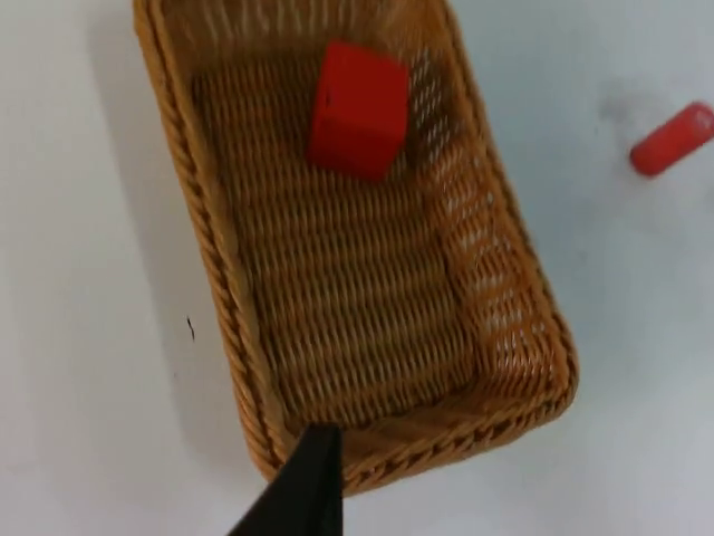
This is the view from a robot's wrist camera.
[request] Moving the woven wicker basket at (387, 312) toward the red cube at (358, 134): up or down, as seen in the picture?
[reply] up
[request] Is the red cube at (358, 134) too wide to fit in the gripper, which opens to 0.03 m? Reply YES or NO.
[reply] YES
